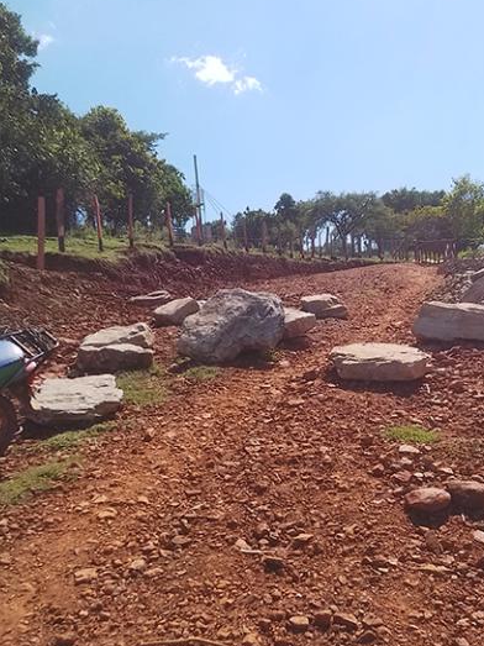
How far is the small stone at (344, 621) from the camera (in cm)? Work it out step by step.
Opposite edges: (333, 613), (359, 626)
Physical size: about 13.8 cm
Size in pixels = sqrt((359 - 333)^2 + (626 - 613)^2) = 29 px
Focal length: about 560 px
Distance from the camera = focal length * physical size / size in pixels = 560 * 13.8 / 29 = 266.5 cm
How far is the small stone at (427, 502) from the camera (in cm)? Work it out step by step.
Opposite edges: (404, 500), (451, 500)
Physical size: about 29.3 cm
Size in pixels = 451 - 404 = 47 px
Distance from the camera = focal length * physical size / size in pixels = 560 * 29.3 / 47 = 349.1 cm
